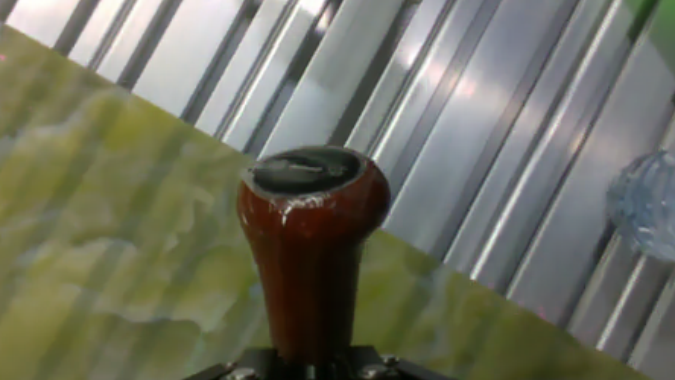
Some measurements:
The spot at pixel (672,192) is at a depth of 32.2 centimetres.
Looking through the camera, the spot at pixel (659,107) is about 39.7 centimetres away.
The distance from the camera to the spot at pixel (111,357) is 37.2 centimetres.
